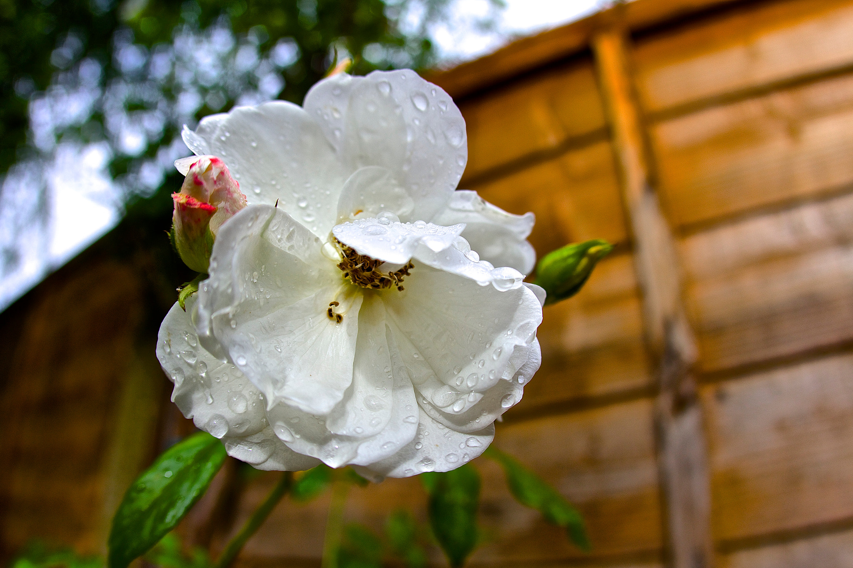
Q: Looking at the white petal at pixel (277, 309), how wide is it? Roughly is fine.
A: about 28 millimeters
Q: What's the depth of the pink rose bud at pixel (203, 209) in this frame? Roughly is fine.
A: about 103 millimeters
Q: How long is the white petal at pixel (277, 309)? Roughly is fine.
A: about 40 millimeters
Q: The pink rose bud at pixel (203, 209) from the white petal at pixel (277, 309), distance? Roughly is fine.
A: about 24 millimeters
